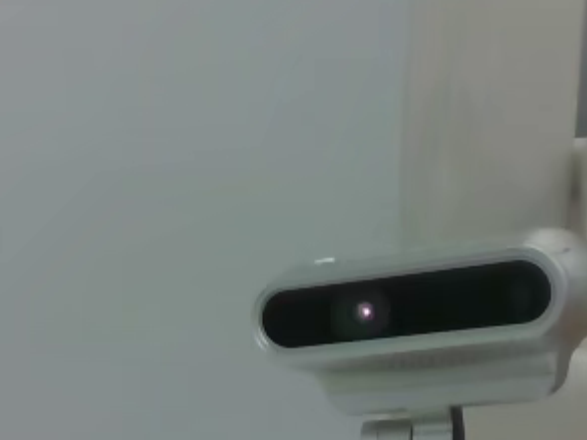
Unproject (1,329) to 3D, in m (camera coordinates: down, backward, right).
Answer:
(0.062, -0.690, -0.167)

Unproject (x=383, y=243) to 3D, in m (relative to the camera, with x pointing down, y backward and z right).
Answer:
(0.013, -0.681, 0.050)

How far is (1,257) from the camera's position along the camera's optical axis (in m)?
0.69

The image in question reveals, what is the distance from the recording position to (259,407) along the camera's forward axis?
27.07 inches

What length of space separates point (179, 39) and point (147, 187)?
0.08 m

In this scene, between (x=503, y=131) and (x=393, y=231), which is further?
(x=503, y=131)

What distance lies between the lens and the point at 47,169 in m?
0.68

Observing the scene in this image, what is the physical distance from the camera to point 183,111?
68.0cm

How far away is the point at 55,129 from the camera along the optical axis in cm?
68.2

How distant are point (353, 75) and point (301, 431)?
0.663 feet

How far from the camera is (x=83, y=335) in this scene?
2.258 ft

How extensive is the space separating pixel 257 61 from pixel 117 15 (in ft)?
0.27

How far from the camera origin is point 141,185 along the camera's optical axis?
0.68 meters

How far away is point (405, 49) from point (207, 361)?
20.6 centimetres

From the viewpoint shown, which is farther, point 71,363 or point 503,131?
point 503,131

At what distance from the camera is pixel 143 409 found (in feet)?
2.26

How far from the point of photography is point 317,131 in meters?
0.68

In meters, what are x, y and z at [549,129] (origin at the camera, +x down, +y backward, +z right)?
(-0.116, -1.595, 0.328)

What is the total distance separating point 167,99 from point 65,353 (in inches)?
6.15

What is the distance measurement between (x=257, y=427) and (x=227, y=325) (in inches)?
2.40
